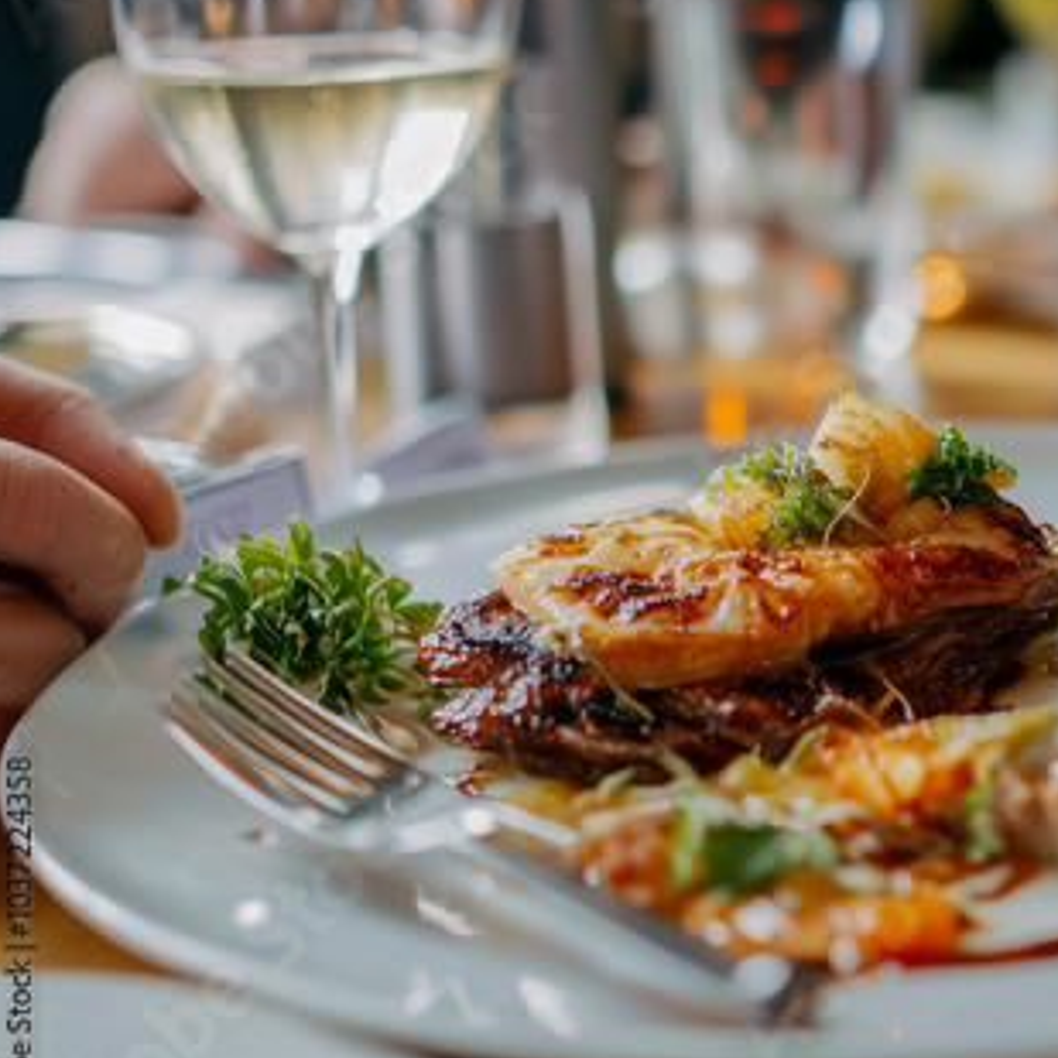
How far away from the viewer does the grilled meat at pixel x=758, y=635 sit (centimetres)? 47.1
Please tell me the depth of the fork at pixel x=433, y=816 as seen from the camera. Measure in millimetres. 432
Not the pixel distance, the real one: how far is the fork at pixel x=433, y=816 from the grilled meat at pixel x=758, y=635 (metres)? 0.070
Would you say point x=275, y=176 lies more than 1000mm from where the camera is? no
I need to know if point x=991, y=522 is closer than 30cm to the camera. no
